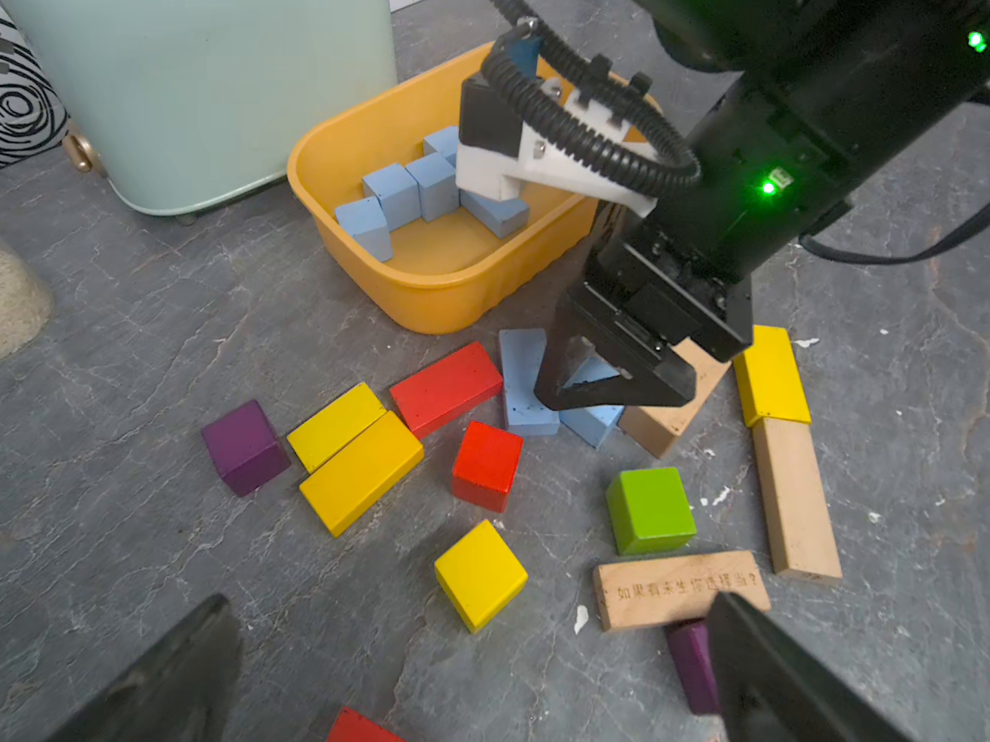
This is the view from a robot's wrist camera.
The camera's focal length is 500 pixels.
Query: Relative to the gripper, where exactly is the blue cube @ [433, 172]: left/right, above/below, ahead/behind?
[a] right: 1.1 inches, up: 0.5 inches, forward: 12.0 inches [b] left: 1.1 inches, up: 0.5 inches, forward: 12.0 inches
Result: b
Query: Give the along-axis distance from the fingertip plane to the yellow tray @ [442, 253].
[a] 11.0 inches [b] 42.0 inches [c] 21.5 inches [d] 5.6 inches
Result: a
Query: Left or right of the claw is the yellow tray?
[a] left [b] right
Result: a
Query: How far must the fingertips go to be at the green cube @ [653, 523]?
[a] 1.7 inches [b] 2.7 inches [c] 4.1 inches [d] 6.4 inches
Result: d
